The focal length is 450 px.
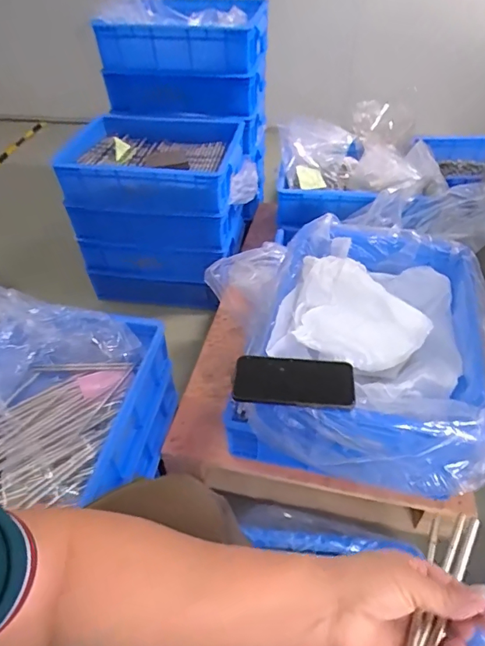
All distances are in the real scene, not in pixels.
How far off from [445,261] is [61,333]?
2.254ft

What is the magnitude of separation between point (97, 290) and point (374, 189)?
791 millimetres

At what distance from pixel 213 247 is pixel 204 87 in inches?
15.64

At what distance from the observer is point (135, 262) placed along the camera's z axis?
3.932 ft

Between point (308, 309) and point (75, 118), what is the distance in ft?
6.426

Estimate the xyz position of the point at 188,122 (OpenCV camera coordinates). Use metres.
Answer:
(-0.135, -0.503, 1.136)

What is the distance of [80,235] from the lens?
1.176 meters

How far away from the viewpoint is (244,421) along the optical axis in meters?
0.795

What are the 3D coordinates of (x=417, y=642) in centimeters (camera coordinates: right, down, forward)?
(13.5, 24.7, 35.1)

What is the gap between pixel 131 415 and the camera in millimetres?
712

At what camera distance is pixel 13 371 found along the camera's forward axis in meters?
0.748

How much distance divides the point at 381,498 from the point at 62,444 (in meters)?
0.542

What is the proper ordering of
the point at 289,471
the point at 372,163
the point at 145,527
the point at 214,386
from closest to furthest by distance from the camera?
the point at 145,527, the point at 289,471, the point at 214,386, the point at 372,163

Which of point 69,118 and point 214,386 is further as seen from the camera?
point 69,118

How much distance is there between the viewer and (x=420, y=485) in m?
0.583

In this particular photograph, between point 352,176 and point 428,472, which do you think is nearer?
point 428,472

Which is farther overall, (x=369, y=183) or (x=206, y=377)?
(x=369, y=183)

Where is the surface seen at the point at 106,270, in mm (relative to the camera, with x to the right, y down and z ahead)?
(-365, -142, 1228)

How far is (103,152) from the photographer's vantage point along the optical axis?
112.2 centimetres

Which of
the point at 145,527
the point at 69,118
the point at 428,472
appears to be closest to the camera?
the point at 145,527

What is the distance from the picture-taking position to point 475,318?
0.697 meters

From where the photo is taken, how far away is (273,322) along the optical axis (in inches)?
27.78

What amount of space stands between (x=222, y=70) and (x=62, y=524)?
3.570 feet
